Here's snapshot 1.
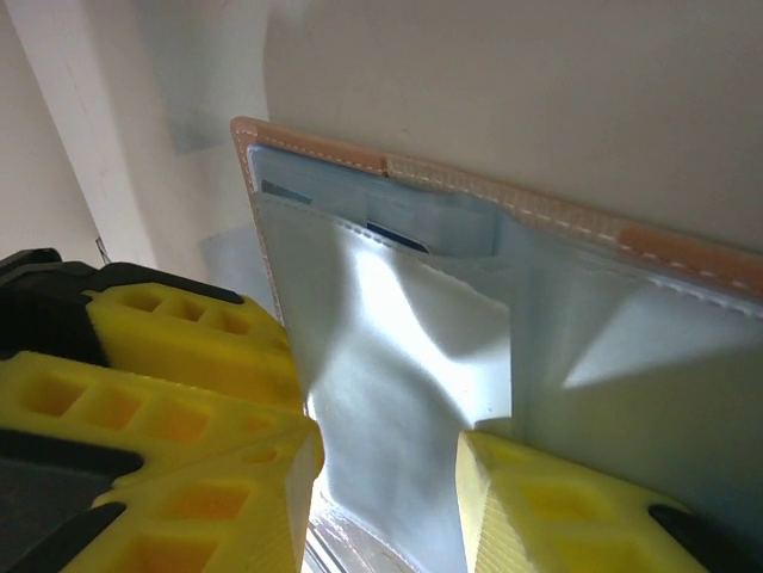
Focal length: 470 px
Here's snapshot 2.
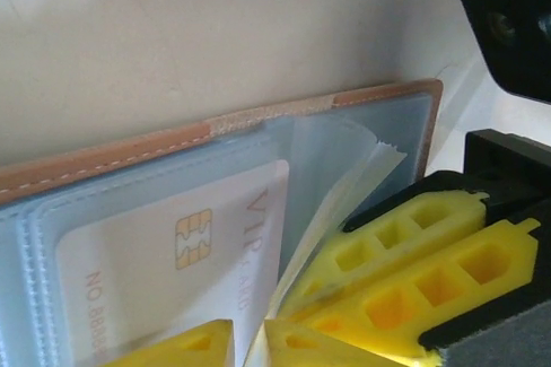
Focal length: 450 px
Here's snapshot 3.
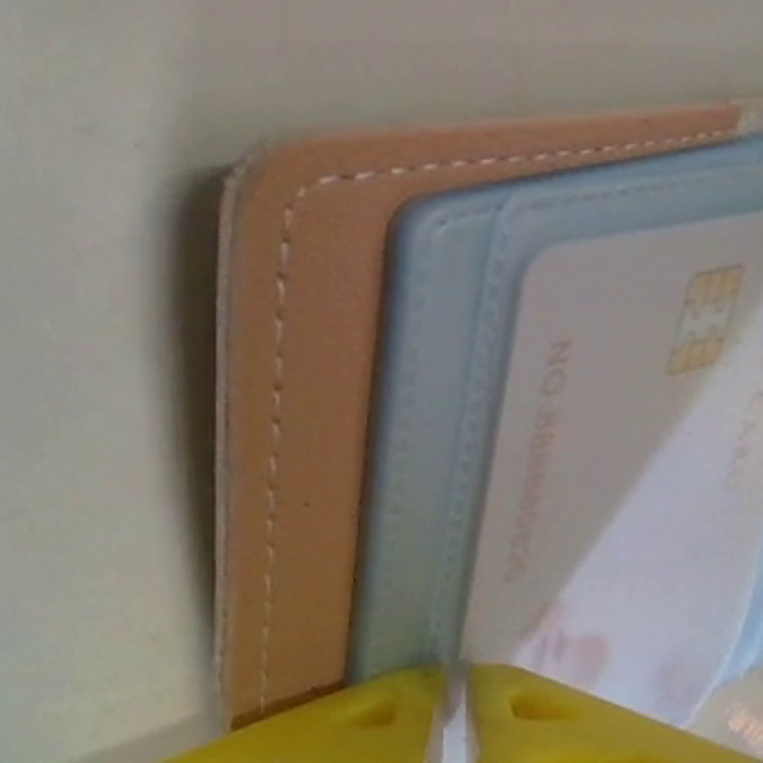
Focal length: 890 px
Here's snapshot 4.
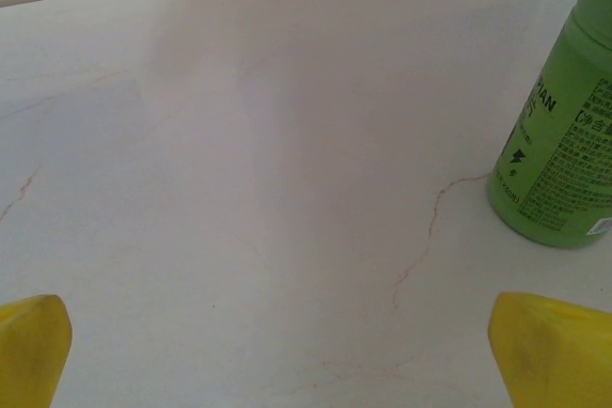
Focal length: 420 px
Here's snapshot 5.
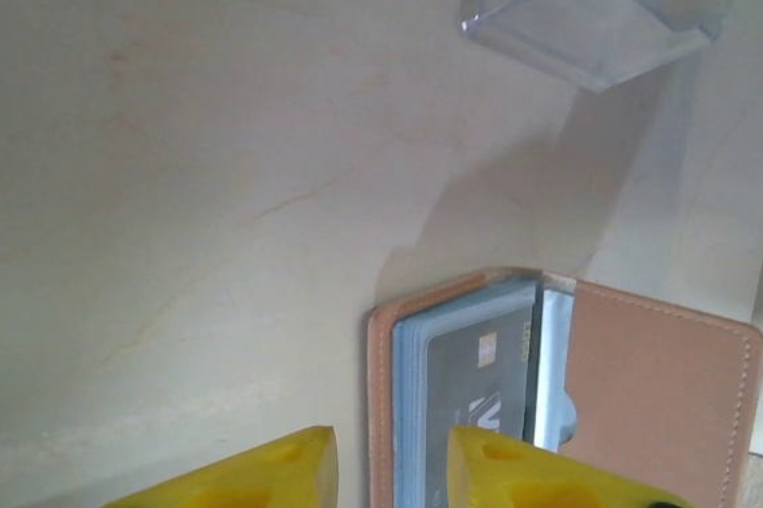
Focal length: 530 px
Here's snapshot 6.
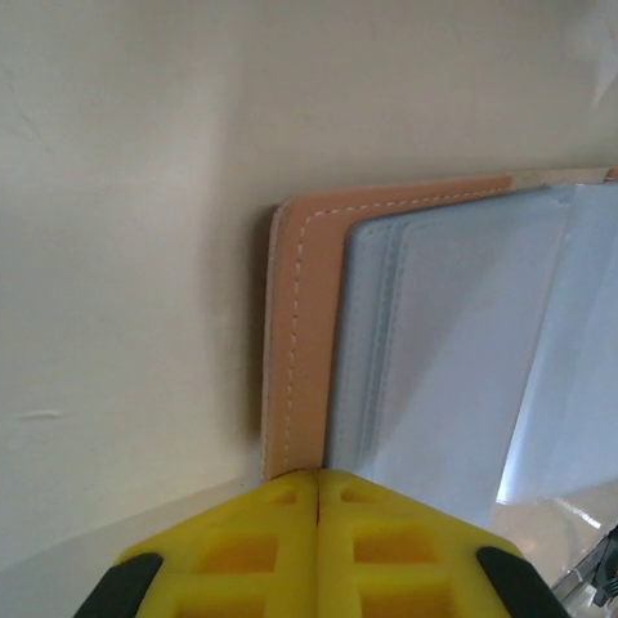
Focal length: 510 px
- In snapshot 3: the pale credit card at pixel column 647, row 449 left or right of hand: Right.
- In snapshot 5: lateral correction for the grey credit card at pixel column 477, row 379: 3.0cm to the right.
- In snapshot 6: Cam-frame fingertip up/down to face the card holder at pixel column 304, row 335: Up.
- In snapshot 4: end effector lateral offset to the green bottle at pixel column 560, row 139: 9.8cm to the right.
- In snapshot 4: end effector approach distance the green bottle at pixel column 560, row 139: 6.3cm.
